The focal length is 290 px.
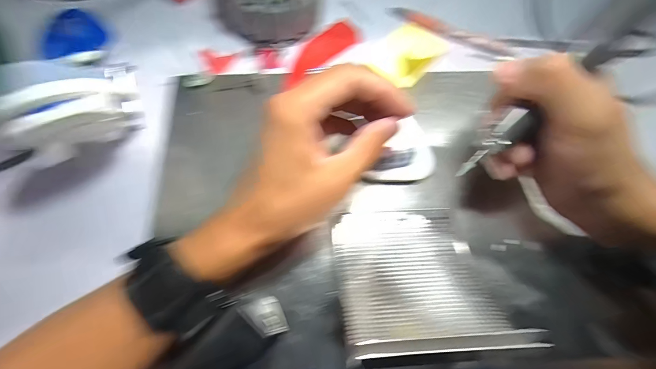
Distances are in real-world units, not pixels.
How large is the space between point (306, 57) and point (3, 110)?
23.0cm

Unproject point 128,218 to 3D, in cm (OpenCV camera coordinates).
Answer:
(-16.7, 2.8, 24.7)

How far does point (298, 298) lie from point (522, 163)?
0.19 meters

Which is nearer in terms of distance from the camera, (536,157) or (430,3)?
(536,157)

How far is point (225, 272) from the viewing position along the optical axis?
174mm

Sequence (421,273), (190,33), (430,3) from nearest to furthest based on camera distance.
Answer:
(421,273), (190,33), (430,3)

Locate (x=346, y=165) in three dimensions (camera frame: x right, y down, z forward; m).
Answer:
(0.011, -0.012, 0.182)

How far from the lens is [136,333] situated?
16.6cm

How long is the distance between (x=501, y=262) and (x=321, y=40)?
272mm

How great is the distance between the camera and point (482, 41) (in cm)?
30.4

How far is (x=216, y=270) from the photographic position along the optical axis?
0.17 m

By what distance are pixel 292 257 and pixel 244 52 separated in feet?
0.70

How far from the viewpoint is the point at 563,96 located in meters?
0.15

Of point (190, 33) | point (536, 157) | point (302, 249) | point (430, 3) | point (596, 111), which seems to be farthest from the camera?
point (430, 3)

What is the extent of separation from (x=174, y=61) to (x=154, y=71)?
2.1cm

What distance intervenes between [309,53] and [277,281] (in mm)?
227

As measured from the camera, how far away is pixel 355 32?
0.32 meters

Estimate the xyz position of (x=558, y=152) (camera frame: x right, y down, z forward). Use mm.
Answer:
(138, -19, 176)

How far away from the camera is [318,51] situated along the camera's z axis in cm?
30.9

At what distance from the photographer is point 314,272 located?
233 millimetres

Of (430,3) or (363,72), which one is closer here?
(363,72)

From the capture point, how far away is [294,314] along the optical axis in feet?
0.73
